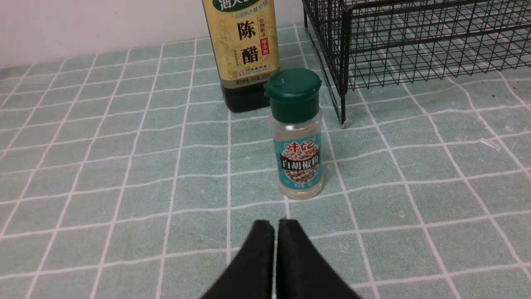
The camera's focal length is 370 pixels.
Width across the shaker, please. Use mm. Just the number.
34
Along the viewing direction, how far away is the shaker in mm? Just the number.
259
